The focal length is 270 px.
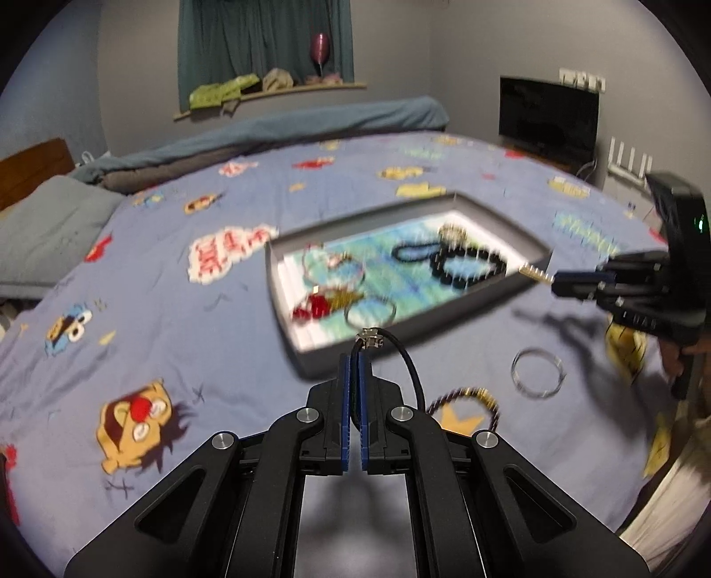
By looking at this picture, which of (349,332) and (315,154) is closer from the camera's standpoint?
(349,332)

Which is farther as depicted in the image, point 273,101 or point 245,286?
point 273,101

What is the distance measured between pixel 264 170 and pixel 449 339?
751 millimetres

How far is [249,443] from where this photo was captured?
69mm

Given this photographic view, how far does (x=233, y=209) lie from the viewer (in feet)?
1.68

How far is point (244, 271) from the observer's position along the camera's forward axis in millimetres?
325

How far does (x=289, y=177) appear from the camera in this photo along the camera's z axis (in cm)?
64.8

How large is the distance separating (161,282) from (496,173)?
756mm

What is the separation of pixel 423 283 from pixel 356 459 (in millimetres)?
188

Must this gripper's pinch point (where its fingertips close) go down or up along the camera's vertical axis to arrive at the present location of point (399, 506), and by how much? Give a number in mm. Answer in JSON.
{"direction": "down", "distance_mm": 92}

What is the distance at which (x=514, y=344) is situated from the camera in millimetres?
207

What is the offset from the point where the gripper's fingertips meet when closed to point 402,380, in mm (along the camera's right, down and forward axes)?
(35, 30, 66)

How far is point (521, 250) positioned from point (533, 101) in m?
1.55

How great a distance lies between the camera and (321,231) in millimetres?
343

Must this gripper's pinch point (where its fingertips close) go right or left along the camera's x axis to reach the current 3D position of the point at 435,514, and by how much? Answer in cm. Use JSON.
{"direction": "right", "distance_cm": 1.6}

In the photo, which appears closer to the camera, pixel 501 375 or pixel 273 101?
pixel 501 375

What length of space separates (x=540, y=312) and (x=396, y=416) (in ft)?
0.76

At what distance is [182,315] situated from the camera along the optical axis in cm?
27.0

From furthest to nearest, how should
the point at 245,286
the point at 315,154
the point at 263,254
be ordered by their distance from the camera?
the point at 315,154 → the point at 263,254 → the point at 245,286

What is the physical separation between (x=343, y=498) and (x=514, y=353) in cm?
17.3

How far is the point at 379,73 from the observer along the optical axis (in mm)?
1824

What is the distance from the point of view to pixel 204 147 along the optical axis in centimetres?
86.7

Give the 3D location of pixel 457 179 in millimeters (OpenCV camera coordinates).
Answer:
(230, -259, 551)

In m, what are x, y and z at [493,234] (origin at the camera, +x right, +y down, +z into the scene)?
(0.190, -0.083, 0.338)

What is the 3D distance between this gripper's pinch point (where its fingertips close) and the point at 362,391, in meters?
0.04

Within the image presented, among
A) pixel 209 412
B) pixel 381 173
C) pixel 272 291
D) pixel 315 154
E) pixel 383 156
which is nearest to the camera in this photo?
pixel 209 412

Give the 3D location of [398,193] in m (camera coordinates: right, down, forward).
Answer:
(0.081, -0.189, 0.486)
